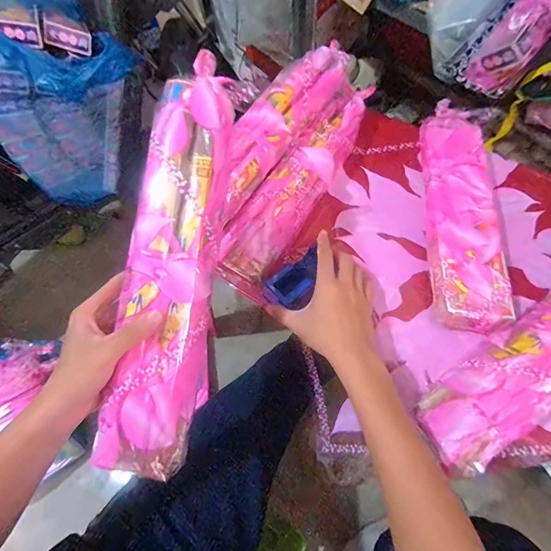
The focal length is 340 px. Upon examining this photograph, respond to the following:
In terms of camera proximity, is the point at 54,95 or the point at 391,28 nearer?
the point at 54,95

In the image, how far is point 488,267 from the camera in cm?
44.8

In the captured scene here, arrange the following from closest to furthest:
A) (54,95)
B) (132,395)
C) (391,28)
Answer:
(132,395) → (54,95) → (391,28)

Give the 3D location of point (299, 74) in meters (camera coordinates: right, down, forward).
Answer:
(0.038, -0.314, 0.535)

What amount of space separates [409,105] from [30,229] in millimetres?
1146

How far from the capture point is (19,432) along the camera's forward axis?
1.020 feet

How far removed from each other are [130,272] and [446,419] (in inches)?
14.35

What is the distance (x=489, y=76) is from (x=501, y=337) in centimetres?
49.2

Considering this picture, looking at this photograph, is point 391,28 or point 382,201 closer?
point 382,201

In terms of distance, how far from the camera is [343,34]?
115.8 cm

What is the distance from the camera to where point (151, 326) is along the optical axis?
1.051 ft

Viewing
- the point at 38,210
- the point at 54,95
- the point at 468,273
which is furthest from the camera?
the point at 38,210

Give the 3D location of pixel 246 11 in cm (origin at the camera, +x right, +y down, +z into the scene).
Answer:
(-10.4, -95.3, 124.2)

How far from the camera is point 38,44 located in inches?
26.79

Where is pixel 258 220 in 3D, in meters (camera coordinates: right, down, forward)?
(-0.024, -0.079, 0.498)

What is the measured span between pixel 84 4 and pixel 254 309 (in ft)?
2.730

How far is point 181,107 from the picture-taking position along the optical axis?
33.1cm

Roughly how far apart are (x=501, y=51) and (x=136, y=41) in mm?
827

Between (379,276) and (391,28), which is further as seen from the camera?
(391,28)

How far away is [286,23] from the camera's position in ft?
3.695

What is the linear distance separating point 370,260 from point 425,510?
32.5 cm

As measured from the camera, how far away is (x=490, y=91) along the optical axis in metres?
0.624

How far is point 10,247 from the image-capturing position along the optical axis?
33.45 inches
